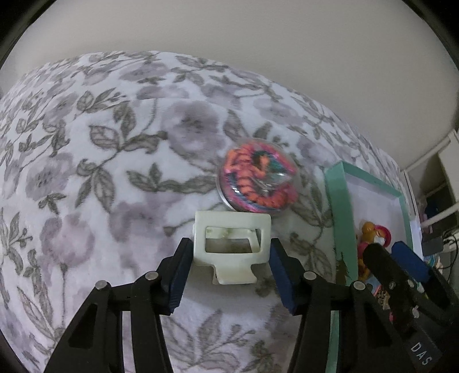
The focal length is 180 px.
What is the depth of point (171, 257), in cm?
9.5
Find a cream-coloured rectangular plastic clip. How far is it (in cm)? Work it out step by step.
Position in the image: (231, 268)
Endpoints: (230, 284), (232, 211)
Size in the image = √((232 - 230)² + (284 - 211)²) = 73 px
Actual size ≈ 4.7 cm
Depth = focal length · actual size / size in the image = 180 · 4.7 / 73 = 11.6 cm
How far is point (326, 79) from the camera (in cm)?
24.8
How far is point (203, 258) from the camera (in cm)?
10.8
